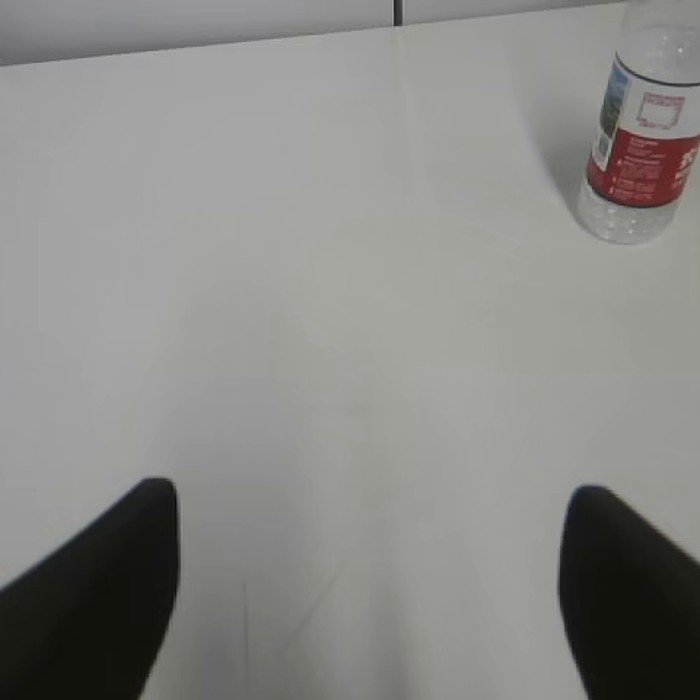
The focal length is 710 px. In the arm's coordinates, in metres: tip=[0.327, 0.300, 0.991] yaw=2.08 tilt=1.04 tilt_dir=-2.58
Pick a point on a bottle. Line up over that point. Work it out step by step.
Bottle: at (678, 44)
Where the gripper would land: below the picture
Offset right in the picture ≈ 0.153 m
Offset up in the picture ≈ 0.306 m
Picture right, in the arm's axes = (cos(yaw), sin(yaw)) = (cos(2.08), sin(2.08)) = (-0.487, 0.873)
Picture up, in the arm's axes = (-sin(yaw), cos(yaw)) = (-0.873, -0.487)
Move = offset right × picture right + offset up × picture up = 0.153 × (-0.487, 0.873) + 0.306 × (-0.873, -0.487) = (-0.342, -0.015) m
Target = tip + move = (0.327, 0.300) + (-0.342, -0.015) = (-0.015, 0.285) m
Length of the move = √((-0.342)² + (-0.015)²) = 0.342 m
Lined up already (within 0.02 m)? 0.342 ≥ 0.02, so no
